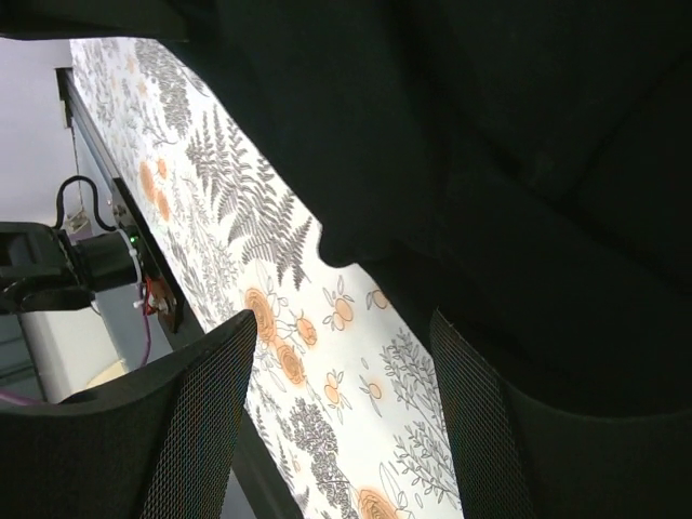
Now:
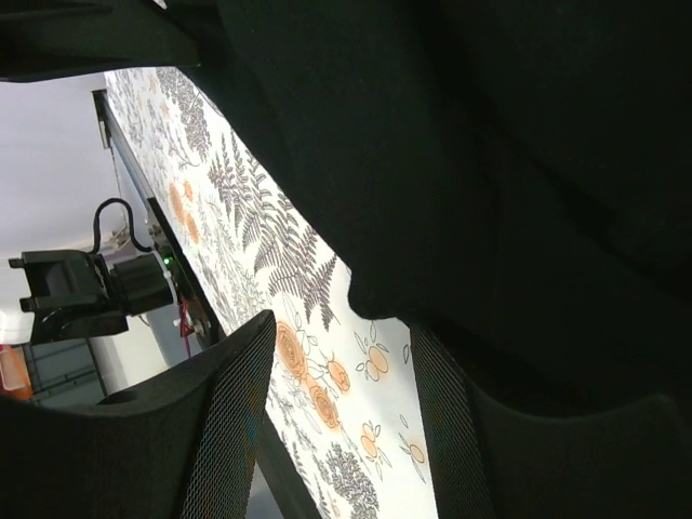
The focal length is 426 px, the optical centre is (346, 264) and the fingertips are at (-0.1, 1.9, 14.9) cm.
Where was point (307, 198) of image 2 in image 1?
[289, 166]
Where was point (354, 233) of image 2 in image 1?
[326, 193]
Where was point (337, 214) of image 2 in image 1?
[316, 180]
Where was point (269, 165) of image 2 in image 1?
[254, 139]
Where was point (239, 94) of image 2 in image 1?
[230, 74]
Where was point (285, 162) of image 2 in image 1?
[271, 135]
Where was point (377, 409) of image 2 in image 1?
[341, 356]
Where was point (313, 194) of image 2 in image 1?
[294, 161]
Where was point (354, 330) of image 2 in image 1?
[323, 286]
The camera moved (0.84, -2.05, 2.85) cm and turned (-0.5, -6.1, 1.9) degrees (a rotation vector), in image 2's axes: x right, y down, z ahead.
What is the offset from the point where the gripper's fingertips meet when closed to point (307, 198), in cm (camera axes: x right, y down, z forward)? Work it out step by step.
Same point in image 1: (289, 166)
Lens distortion: small
With the camera's turn undone = (289, 166) rotated by (0.5, 6.1, -1.9) degrees = (331, 164)
Shift in y = 164 − 198 = -34 px
Pixels from centre = 164 − 264 = -100 px
Depth = (focal length × move down − pixels from centre × move ahead) ÷ shift = (426 × (-2.05) − (-100) × 2.85) ÷ (-34) = (-873.3 − (-285)) ÷ (-34) = -588.3 ÷ (-34) = 17.3 cm
Right of the camera = (x − centre x) × depth ÷ focal length = (307 − 346) × 17.3 ÷ 426 = -1.6 cm
Down from the camera = (y − centre y) × depth ÷ focal length = (198 − 264) × 17.3 ÷ 426 = -2.7 cm
From the fingertips = (right, down, depth) − fingertips = (-1.6, -2.7, 17.3) − (-0.1, 1.9, 14.9) = (-1.5, -4.6, 2.4) cm
Is that point where the fingertips would close? no
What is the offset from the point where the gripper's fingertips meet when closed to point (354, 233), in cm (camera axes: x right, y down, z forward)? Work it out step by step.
Same point in image 1: (326, 193)
Lens distortion: small
With the camera's turn undone = (326, 193) rotated by (0.5, 6.1, -1.9) degrees = (369, 189)
Shift in y = 189 − 233 = -44 px
Pixels from centre = 189 − 264 = -75 px
Depth = (focal length × move down − pixels from centre × move ahead) ÷ shift = (426 × (-2.05) − (-75) × 2.85) ÷ (-44) = (-873.3 − (-213.75)) ÷ (-44) = -659.55 ÷ (-44) = 15.0 cm
Right of the camera = (x − centre x) × depth ÷ focal length = (354 − 346) × 15.0 ÷ 426 = 0.3 cm
Down from the camera = (y − centre y) × depth ÷ focal length = (233 − 264) × 15.0 ÷ 426 = -1.1 cm
From the fingertips = (right, down, depth) − fingertips = (0.3, -1.1, 15.0) − (-0.1, 1.9, 14.9) = (0.4, -3.0, 0.1) cm
Is that point where the fingertips would close? no
